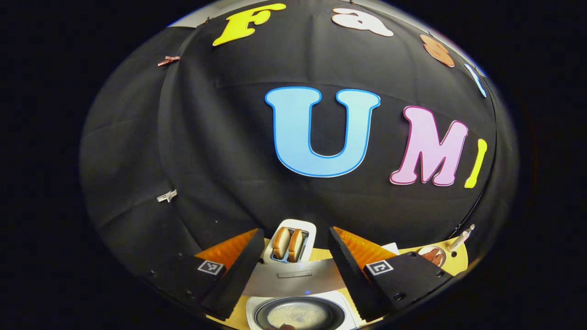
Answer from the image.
Input: Which one is closer to the lens, the point at (x=245, y=189) or the point at (x=318, y=150), in this image? Answer in JSON.
Output: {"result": "point at (x=318, y=150)"}
Input: Could you tell me how far apart the point at (x=367, y=267) and the point at (x=373, y=170) really are in inches? A rough figure will do. Answer in JSON.
Output: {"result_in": 16}
Input: How far does the camera sit from the point at (x=304, y=211) in inches? A rough figure will do. Answer in JSON.
Output: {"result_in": 20}
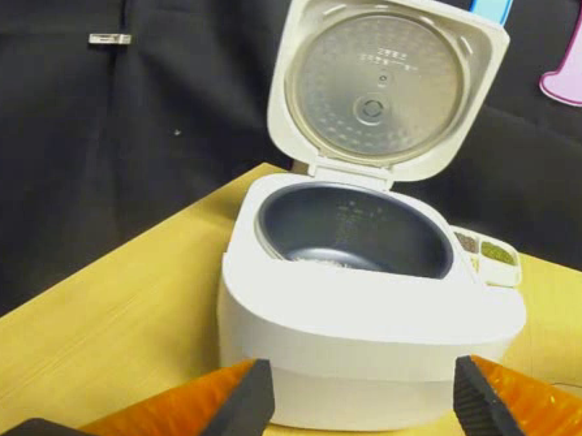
Input: Which one is closer to the lens, the point at (x=206, y=83) or the dark inner pot at pixel (x=353, y=231), in this image? Answer in JSON.
Output: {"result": "dark inner pot at pixel (x=353, y=231)"}
Input: Could you tell me how far apart the point at (x=323, y=365) and the dark inner pot at pixel (x=353, y=231) really are in inches? A rough figure will do. Answer in JSON.
Output: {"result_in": 12}
Input: How far does the camera sit from the point at (x=272, y=281) in inches? A rough figure will do. Answer in JSON.
Output: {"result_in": 11}
